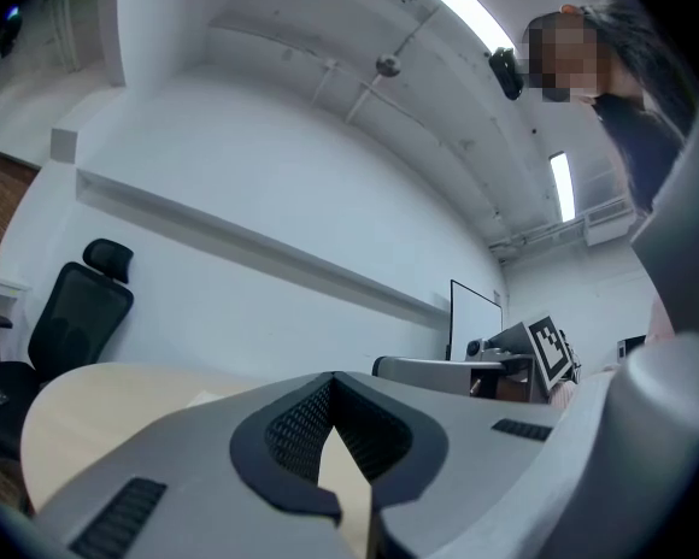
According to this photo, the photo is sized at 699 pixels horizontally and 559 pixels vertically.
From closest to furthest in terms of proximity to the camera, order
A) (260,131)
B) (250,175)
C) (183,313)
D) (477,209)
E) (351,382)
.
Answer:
(351,382), (183,313), (250,175), (260,131), (477,209)

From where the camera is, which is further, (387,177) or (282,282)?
(387,177)

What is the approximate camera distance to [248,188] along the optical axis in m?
0.895

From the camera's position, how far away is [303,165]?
1141 millimetres

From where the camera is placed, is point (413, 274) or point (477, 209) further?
point (477, 209)

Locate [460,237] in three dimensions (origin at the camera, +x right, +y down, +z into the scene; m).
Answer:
(1.529, -0.568, 2.271)

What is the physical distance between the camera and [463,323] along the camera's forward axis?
1445 millimetres

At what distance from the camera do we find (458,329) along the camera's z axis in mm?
1392

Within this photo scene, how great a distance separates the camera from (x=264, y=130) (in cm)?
103.5

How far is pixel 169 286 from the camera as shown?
69.6 centimetres

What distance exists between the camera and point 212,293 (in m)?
0.816

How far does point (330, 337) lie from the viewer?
1.118 metres

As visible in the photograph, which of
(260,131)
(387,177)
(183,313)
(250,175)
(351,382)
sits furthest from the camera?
(387,177)

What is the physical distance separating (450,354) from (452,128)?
8.036ft

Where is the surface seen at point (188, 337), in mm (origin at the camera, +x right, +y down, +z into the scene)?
(-811, 299, 702)

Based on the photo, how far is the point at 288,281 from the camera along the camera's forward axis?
3.469 feet

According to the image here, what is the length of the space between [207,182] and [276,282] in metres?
0.705

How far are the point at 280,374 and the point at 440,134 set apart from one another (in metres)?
2.880

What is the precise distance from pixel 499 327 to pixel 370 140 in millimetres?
2601

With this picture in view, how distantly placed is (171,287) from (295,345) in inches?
29.98

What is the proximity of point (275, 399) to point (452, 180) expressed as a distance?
2793mm

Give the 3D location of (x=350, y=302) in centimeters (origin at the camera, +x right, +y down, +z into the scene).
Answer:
(0.5, 16.3, 124.6)

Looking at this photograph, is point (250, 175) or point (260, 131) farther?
point (260, 131)
